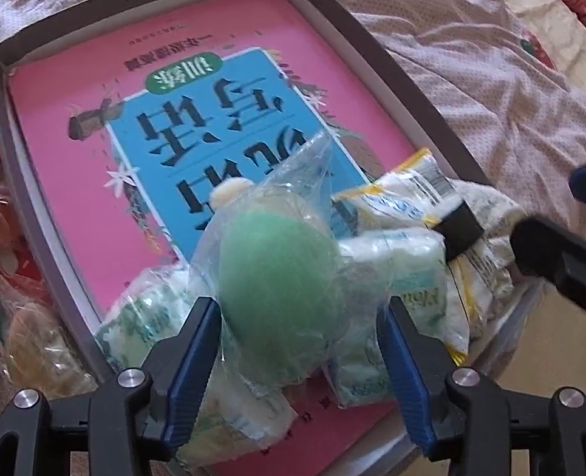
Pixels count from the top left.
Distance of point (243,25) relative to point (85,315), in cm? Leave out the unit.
20.7
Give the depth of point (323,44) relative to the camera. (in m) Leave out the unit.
0.241
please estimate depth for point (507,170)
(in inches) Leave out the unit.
9.9
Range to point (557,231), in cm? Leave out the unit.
9.5
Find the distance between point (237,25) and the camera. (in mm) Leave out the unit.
226
